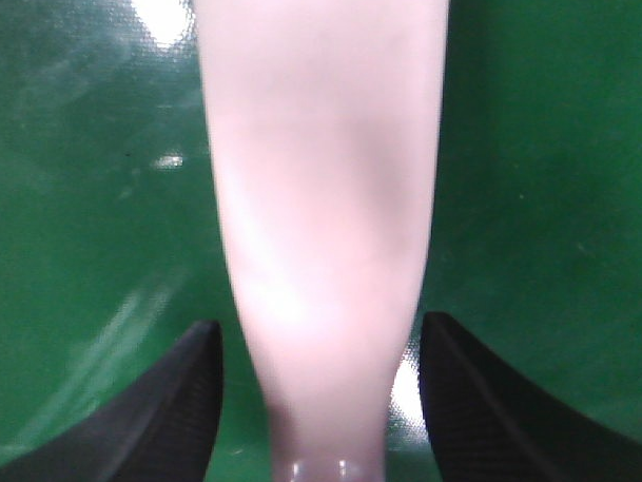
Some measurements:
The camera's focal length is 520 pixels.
Query: Distance from camera: which is greater, the surface at (444, 434) or the surface at (636, 324)?
Result: the surface at (636, 324)
Query: Quick one: the surface at (348, 87) or the surface at (533, 274), which is farther out from the camera?
Result: the surface at (533, 274)
Query: Depth reading at the surface at (31, 439)? (Unit: cm)
Result: approx. 17.9 cm
Query: I'd like the distance from the camera to the surface at (368, 229). (Unit: cm)
Result: approx. 9.6 cm
Query: In this picture, how far from the camera is the surface at (119, 78)? (Unit: cm)
Result: approx. 13.3 cm
Query: If you measured straight from the surface at (348, 87) to the surface at (31, 439) with a ruler, what would you get? (Unit: cm)
Result: approx. 16.8 cm
